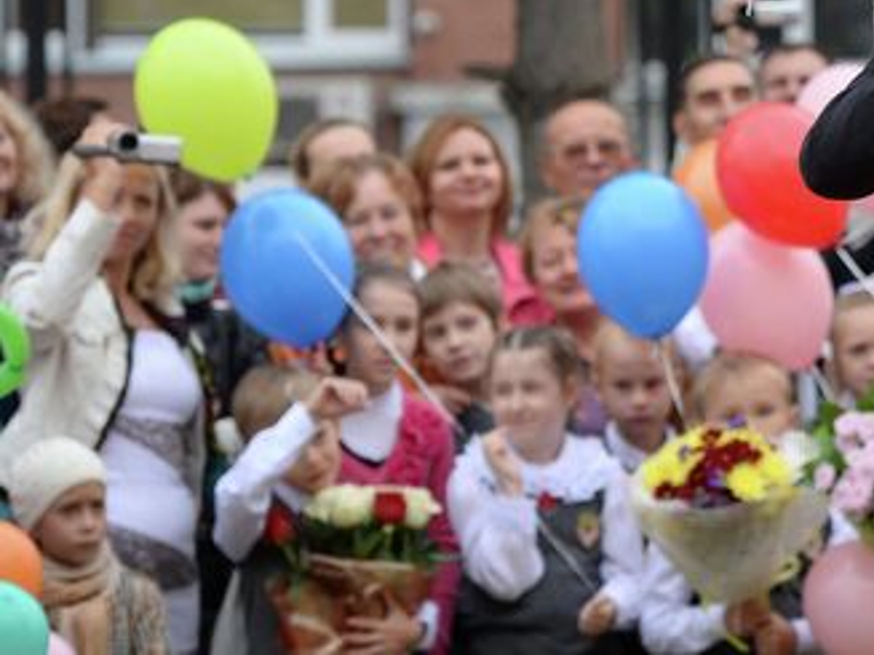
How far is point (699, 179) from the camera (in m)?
13.83
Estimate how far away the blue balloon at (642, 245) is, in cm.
1243.0
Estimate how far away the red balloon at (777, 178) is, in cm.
1264.8
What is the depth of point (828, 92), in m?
12.82
